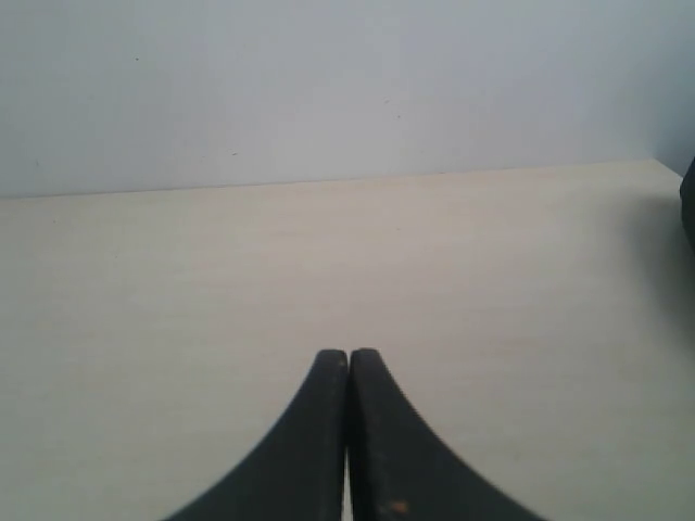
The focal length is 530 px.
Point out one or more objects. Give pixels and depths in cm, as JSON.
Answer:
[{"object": "table", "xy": [163, 282], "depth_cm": 49.7}]

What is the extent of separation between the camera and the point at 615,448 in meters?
0.322

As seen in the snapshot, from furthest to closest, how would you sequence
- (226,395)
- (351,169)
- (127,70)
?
(351,169) → (127,70) → (226,395)

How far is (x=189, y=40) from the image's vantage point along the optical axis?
57.8 cm

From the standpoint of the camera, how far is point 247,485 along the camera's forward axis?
0.067m

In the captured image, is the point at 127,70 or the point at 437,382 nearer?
the point at 437,382

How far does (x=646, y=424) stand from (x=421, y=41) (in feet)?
1.404

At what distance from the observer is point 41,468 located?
32.8cm

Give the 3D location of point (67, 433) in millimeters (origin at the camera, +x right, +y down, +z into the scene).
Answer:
(-180, 126, 351)

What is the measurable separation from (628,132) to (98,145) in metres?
0.638

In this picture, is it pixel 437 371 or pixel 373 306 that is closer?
pixel 437 371

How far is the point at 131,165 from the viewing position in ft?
2.164

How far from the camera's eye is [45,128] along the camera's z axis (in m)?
0.630

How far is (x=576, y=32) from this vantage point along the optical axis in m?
0.587

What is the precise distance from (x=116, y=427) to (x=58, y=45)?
42.9 cm

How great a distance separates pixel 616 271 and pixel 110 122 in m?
0.560

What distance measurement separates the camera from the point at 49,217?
62.7 centimetres

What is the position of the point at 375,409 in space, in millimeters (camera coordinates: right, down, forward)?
(5, 28, 89)
